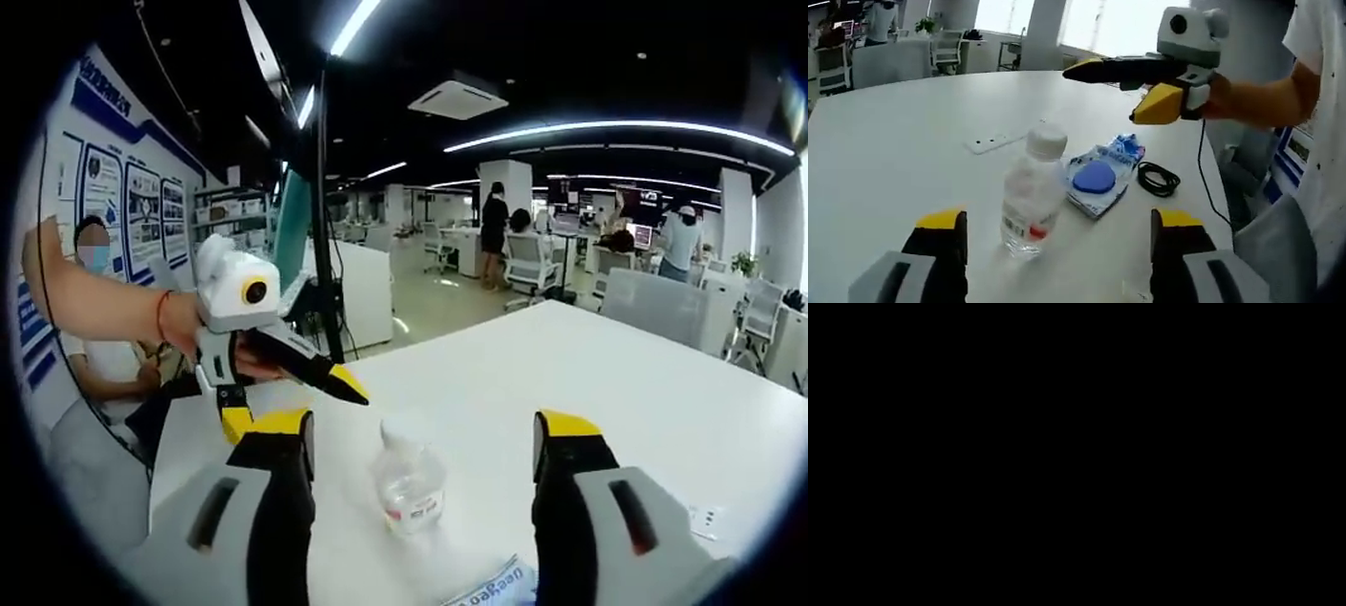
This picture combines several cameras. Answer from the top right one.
A gripper closing on the upright bottle at (1032, 195) needs an opening of about 57 mm.
Seen from the camera, the upright bottle at (1032, 195) lies at a depth of 160 mm.
